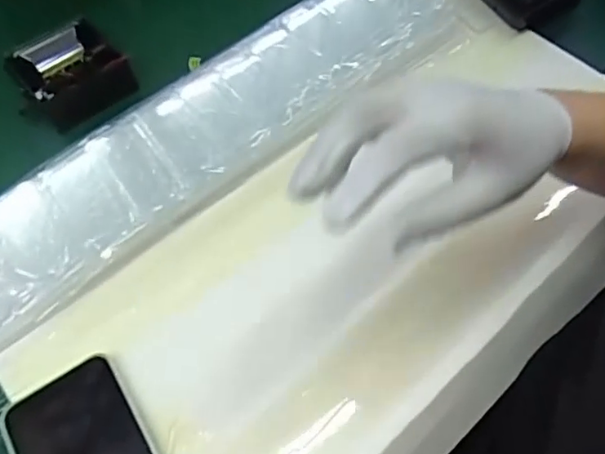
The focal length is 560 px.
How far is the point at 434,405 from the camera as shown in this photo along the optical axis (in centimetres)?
38.8

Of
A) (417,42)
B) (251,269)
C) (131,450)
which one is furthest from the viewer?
(417,42)

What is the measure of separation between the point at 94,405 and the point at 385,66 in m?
0.354

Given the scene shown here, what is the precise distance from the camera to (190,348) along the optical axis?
40.3 centimetres

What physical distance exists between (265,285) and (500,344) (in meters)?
0.175

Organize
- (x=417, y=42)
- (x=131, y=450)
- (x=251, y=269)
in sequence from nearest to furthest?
1. (x=131, y=450)
2. (x=251, y=269)
3. (x=417, y=42)

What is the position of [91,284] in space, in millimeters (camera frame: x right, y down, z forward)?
(-153, 41, 415)

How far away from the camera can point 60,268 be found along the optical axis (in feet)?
1.343

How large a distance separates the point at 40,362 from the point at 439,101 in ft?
1.319

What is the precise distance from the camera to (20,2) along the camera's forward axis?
63.2 centimetres

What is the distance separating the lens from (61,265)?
410mm

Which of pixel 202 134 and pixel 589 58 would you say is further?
pixel 589 58

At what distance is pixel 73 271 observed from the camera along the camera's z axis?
16.21 inches

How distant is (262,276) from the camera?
41.6 centimetres

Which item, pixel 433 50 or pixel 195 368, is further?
pixel 433 50

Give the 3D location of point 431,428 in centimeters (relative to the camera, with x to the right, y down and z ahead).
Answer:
(8.9, 13.7, 38.9)

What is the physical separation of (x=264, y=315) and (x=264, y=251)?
4.6 cm

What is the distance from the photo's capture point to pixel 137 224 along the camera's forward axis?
42.5 centimetres

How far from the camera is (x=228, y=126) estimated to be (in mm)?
457

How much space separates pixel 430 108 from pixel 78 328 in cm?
36.2

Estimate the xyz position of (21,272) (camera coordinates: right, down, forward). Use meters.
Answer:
(-0.197, 0.031, 0.403)

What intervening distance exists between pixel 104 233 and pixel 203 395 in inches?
5.42

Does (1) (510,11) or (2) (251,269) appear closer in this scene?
(2) (251,269)
